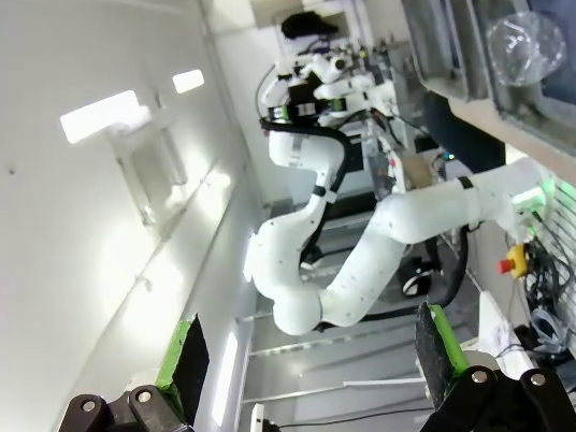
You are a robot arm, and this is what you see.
Looking through the camera, the spot at (524,350) is about 85 cm away.
The distance from the camera to the spot at (169,163) is 340 cm.
When the spot at (176,267) and the spot at (97,270) are compared by distance to the camera, the closer is the spot at (97,270).
From where the picture was taken, the spot at (110,3) is about 284 cm away.
